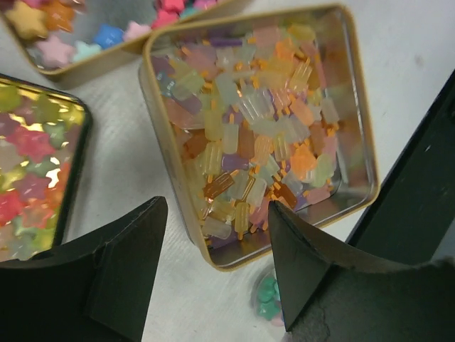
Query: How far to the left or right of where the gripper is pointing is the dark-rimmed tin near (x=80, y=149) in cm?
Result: About 8.9 cm to the left.
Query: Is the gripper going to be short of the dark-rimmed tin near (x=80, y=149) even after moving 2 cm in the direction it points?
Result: Yes
